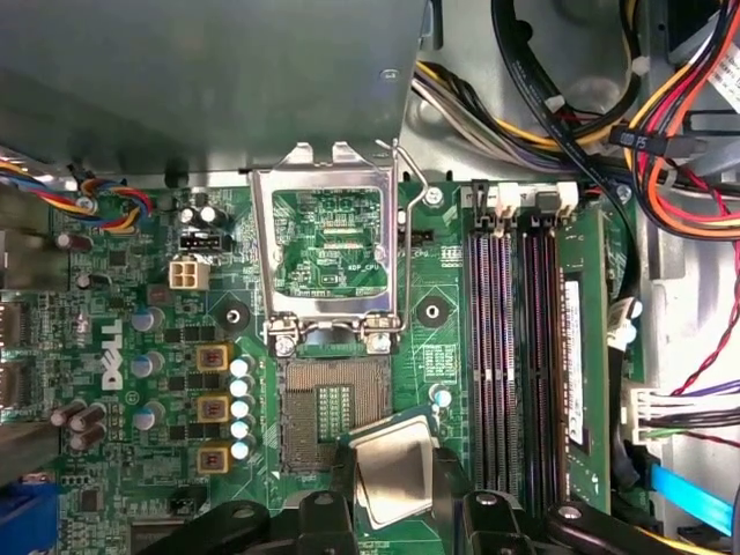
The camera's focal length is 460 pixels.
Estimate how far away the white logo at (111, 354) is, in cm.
17.0
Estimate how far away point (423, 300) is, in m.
0.174
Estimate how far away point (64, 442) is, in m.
0.170
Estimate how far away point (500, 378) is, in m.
0.168
